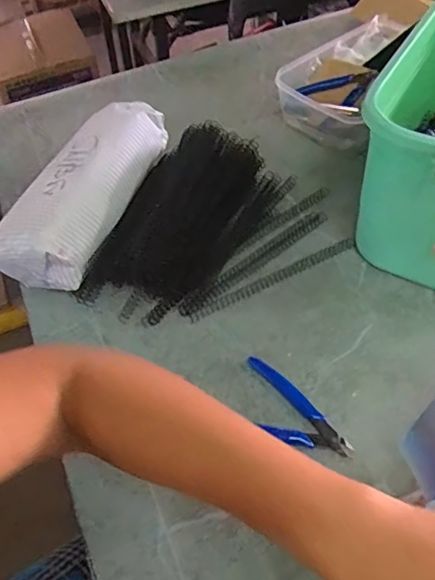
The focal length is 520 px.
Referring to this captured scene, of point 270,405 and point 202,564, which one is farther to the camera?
point 270,405

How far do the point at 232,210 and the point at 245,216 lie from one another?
0.020 metres

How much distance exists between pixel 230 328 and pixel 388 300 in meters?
0.172

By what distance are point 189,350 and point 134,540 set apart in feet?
0.605

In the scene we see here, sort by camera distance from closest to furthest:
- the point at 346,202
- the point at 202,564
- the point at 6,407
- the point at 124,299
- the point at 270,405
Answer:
the point at 6,407 → the point at 202,564 → the point at 270,405 → the point at 124,299 → the point at 346,202

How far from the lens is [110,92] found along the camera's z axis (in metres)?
0.872

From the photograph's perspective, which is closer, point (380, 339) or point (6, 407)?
point (6, 407)

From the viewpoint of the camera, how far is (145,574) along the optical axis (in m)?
0.416

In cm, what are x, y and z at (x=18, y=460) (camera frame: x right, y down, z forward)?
(-10.9, 9.4, 28.6)

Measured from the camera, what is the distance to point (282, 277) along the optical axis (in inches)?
23.30

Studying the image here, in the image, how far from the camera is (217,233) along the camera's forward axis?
60.2 cm

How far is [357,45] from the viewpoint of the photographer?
787 millimetres

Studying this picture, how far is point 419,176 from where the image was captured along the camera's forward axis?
0.466 m

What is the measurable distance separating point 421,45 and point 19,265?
48.8cm

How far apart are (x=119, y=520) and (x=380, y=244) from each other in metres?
0.377

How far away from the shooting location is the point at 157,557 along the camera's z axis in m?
0.423

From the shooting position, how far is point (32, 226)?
0.558m

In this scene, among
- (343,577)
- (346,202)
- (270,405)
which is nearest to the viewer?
(343,577)

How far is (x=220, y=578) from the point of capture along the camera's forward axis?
0.411 meters

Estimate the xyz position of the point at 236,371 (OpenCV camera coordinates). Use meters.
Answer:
(0.019, 0.081, 0.520)

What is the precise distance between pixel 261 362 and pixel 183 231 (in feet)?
0.548

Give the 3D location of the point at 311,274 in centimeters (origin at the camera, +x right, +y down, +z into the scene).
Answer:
(10.6, -1.7, 59.1)
